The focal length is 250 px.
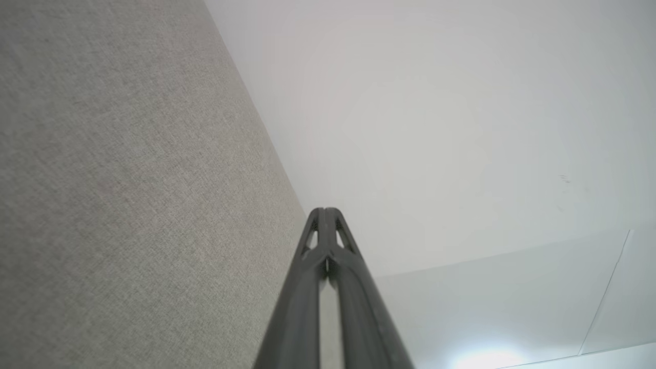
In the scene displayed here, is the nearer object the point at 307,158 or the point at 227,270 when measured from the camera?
the point at 227,270

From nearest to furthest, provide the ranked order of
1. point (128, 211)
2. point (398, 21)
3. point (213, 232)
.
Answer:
point (128, 211)
point (213, 232)
point (398, 21)

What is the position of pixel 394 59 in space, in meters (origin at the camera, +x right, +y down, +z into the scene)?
(0.134, -0.234, 0.512)

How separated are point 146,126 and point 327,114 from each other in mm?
431

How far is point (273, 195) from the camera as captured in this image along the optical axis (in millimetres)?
363

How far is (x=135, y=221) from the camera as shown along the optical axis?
16.3 centimetres

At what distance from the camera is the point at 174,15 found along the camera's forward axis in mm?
264

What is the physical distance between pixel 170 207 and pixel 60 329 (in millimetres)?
93

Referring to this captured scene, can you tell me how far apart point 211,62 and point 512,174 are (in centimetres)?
66.9

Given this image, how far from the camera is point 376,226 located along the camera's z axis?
0.751m

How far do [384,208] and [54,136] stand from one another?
668mm

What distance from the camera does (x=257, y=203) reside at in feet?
1.008

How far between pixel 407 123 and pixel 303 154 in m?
0.259

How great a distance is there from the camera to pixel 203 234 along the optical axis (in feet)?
0.698

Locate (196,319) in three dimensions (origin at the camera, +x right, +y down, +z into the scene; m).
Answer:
(-0.100, 0.110, 0.187)

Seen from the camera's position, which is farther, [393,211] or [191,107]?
[393,211]

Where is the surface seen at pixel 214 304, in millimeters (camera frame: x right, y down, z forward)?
(-94, 107, 205)

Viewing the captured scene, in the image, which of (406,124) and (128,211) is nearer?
(128,211)

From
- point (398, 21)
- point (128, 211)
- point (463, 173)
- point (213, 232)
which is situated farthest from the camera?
point (463, 173)

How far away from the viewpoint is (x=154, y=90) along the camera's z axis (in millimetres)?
206

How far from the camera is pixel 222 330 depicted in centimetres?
20.7

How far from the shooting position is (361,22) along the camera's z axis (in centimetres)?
48.3

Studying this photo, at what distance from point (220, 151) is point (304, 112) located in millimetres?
343
